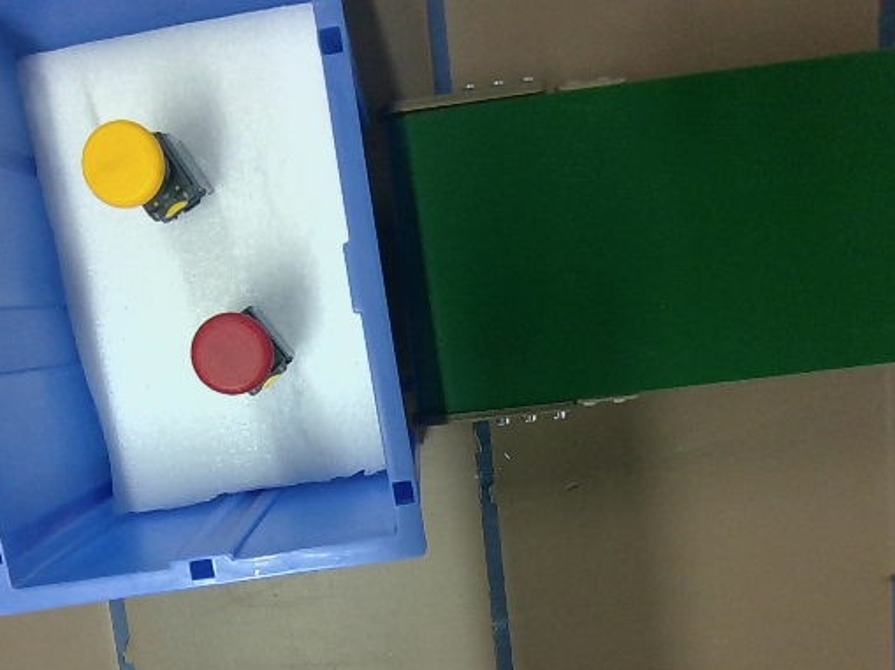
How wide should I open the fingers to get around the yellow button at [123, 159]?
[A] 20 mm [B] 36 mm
B
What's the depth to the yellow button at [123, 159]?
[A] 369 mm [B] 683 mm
A
